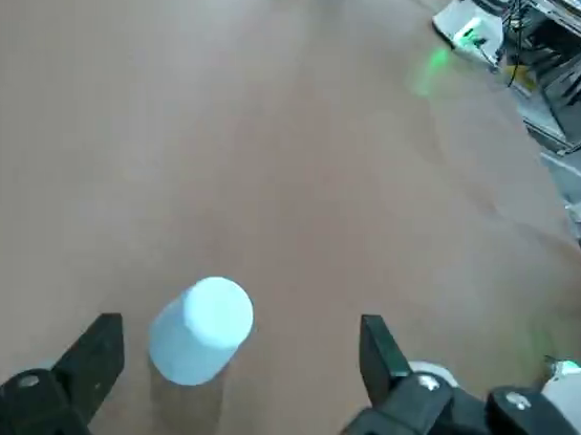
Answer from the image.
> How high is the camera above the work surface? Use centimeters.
37.3 centimetres
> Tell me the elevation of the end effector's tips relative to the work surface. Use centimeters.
22.9 centimetres
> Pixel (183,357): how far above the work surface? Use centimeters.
4.3 centimetres
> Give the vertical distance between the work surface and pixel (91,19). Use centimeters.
0.0 centimetres
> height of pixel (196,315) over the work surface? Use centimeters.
8.1 centimetres
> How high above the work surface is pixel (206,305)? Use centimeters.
8.2 centimetres
